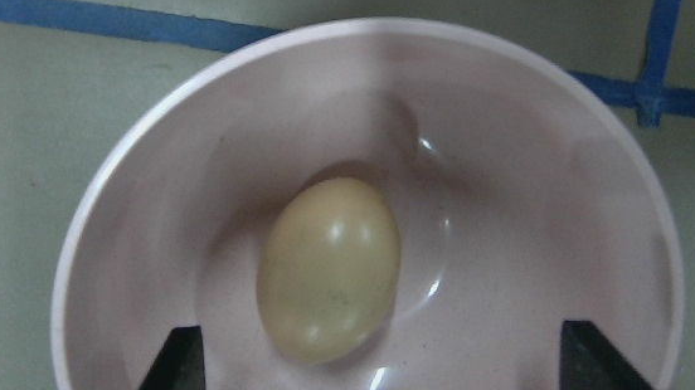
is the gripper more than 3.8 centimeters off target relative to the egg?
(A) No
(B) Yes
(A) No
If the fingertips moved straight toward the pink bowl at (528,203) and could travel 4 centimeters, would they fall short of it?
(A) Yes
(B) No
(A) Yes
